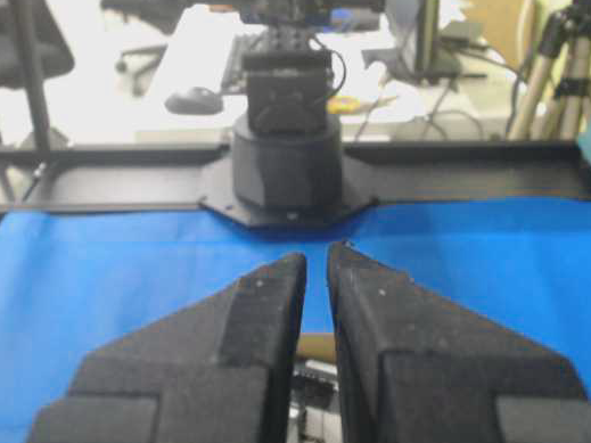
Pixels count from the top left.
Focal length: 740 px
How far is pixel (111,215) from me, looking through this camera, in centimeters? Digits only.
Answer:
82.6
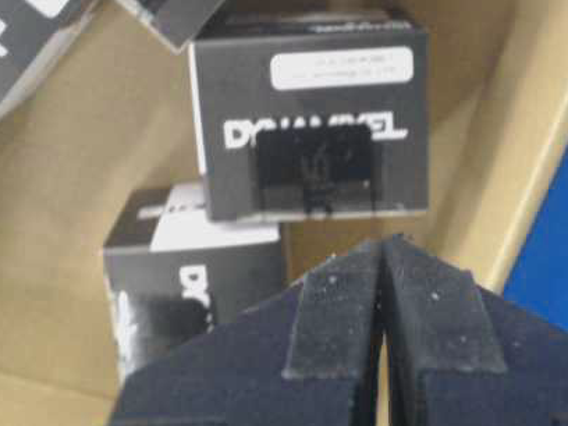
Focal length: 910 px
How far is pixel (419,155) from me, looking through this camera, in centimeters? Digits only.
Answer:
23.1
